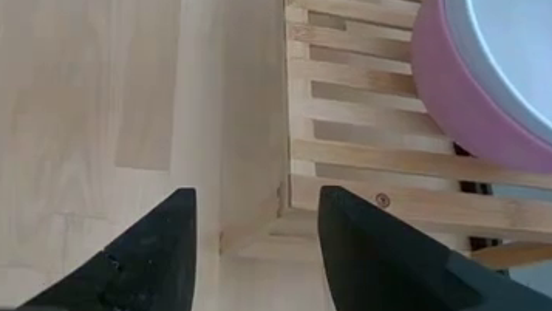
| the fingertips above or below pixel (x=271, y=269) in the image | above |
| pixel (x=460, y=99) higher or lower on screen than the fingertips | higher |
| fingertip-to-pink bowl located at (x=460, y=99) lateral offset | 11.9cm to the right |
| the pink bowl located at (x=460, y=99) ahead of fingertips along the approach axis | 14.9cm |
